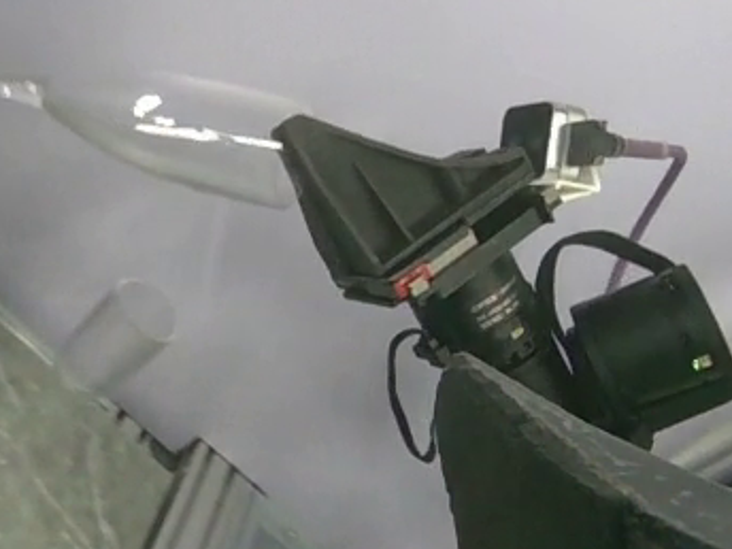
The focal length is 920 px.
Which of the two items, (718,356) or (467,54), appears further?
(467,54)

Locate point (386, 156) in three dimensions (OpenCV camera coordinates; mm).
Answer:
(8, -55, 436)

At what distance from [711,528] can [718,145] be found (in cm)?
73.9

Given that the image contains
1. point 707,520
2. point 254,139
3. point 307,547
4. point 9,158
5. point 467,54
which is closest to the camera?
point 707,520

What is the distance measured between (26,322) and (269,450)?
0.271 m

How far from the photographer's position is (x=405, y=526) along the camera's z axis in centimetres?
93.4

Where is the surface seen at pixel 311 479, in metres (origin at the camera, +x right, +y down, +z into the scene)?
(-0.057, 0.204, 0.920)

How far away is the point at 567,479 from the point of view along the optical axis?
0.099m

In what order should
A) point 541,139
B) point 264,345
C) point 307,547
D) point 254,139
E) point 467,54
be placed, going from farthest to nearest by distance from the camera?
1. point 307,547
2. point 264,345
3. point 467,54
4. point 541,139
5. point 254,139

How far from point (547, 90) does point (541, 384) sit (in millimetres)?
352

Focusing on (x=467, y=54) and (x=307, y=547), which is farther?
(x=307, y=547)

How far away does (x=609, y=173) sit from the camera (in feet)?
2.583

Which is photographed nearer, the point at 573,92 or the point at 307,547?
the point at 573,92

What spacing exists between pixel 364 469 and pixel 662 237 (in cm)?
34.3

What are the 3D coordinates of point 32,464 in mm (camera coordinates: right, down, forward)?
(-276, 159, 731)

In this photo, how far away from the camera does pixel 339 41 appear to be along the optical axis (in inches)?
28.81

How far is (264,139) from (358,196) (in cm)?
5.2

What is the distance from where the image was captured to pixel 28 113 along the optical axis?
772 mm

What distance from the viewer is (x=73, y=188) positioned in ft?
2.628

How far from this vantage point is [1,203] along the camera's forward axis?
814mm

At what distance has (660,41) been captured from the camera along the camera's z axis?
0.734 m

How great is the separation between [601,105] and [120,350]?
42.0 centimetres

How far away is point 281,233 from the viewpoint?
31.62 inches
